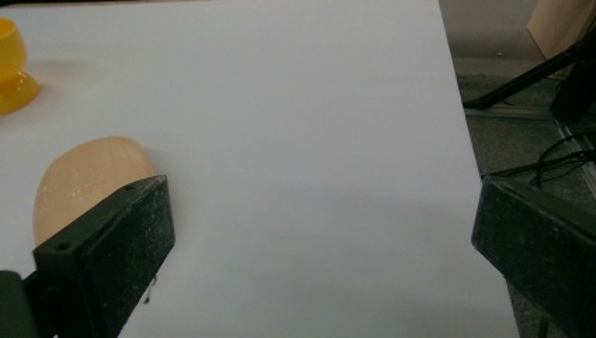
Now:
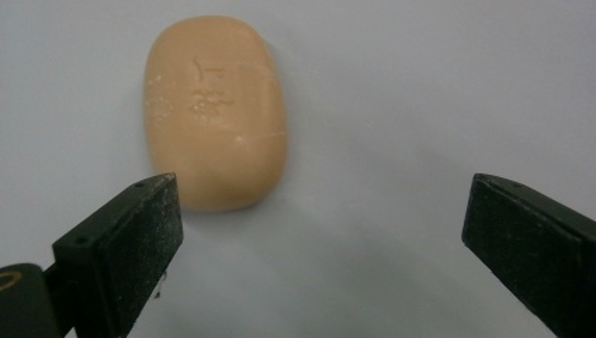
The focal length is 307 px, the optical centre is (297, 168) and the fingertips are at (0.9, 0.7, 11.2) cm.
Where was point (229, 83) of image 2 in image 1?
[102, 171]
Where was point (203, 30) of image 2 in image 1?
[83, 148]
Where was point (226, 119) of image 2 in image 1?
[99, 193]
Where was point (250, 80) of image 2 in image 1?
[121, 164]
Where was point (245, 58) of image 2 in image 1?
[115, 152]
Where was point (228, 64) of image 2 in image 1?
[101, 160]
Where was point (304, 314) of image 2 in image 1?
out of view
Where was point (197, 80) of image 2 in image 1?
[76, 178]
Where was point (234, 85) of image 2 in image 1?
[106, 170]
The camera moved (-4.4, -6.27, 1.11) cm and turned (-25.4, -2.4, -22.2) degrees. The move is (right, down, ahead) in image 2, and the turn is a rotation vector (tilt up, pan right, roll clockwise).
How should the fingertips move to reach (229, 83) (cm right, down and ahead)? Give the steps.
In image 1: (102, 171)
Lens distortion: small
Corrected for the turn = (102, 171) rotated by (25.4, 2.4, 22.2) degrees = (133, -55)
Shift in y = -55 - 83 = -138 px
Pixels from centre = -55 - 168 = -223 px
Depth = (focal length * move down - pixels from centre * move ahead) / shift = (307 * (-6.27) - (-223) * 1.11) / (-138) = (-1924.89 - (-247.53)) / (-138) = -1677.36 / (-138) = 12.2 cm
Right of the camera = (x - centre x) * depth / focal length = (229 - 297) * 12.2 / 307 = -2.7 cm
Down from the camera = (y - centre y) * depth / focal length = (83 - 168) * 12.2 / 307 = -3.4 cm
Offset = (right, down, depth) - fingertips = (-2.7, -3.4, 12.2) - (0.9, 0.7, 11.2) = (-3.6, -4.1, 1.0) cm
Between the fingers? no
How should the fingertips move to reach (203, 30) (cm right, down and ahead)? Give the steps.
In image 1: (83, 148)
Lens distortion: small
Corrected for the turn = (83, 148) rotated by (25.4, 2.4, 22.2) degrees = (116, -95)
Shift in y = -95 - 30 = -125 px
Pixels from centre = -95 - 168 = -263 px
Depth = (focal length * move down - pixels from centre * move ahead) / shift = (307 * (-6.27) - (-263) * 1.11) / (-125) = (-1924.89 - (-291.93)) / (-125) = -1632.96 / (-125) = 13.1 cm
Right of the camera = (x - centre x) * depth / focal length = (203 - 297) * 13.1 / 307 = -4.0 cm
Down from the camera = (y - centre y) * depth / focal length = (30 - 168) * 13.1 / 307 = -5.9 cm
Offset = (right, down, depth) - fingertips = (-4.0, -5.9, 13.1) - (0.9, 0.7, 11.2) = (-4.9, -6.6, 1.9) cm
Between the fingers? no
